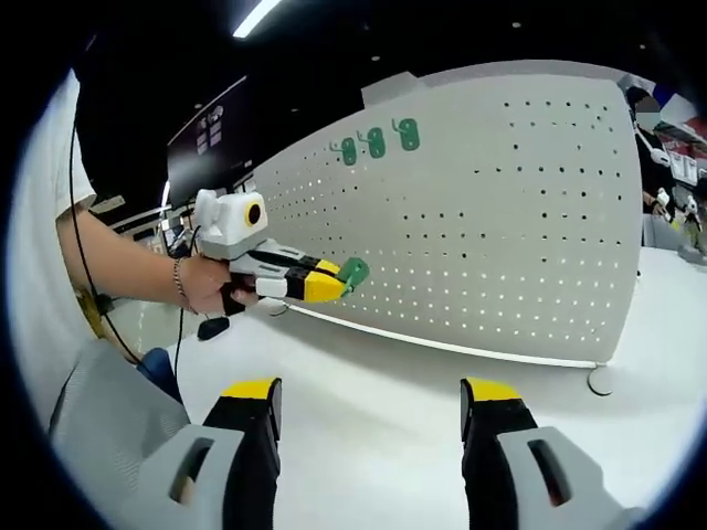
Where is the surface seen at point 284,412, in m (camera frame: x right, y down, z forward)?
(-0.111, 0.190, 0.260)

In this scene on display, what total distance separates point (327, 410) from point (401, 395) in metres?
0.10

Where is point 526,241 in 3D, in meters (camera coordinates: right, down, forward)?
(0.184, -0.035, 0.223)

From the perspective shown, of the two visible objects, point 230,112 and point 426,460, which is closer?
point 426,460

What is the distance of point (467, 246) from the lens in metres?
0.27

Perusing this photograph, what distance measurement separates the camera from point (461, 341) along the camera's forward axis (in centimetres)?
32.1

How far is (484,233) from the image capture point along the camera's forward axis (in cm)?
25.2

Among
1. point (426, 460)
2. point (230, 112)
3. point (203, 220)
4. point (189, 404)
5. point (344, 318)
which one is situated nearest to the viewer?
point (426, 460)

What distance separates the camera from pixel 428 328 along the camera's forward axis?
1.147 feet

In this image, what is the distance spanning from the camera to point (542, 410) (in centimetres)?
17.8

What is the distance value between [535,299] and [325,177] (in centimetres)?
36.5

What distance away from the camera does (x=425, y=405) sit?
0.24m

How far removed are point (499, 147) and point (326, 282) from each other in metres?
0.24

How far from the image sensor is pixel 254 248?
0.831 feet

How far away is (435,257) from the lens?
30.3cm

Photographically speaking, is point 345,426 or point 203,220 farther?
point 345,426

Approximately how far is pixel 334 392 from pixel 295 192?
1.193 ft
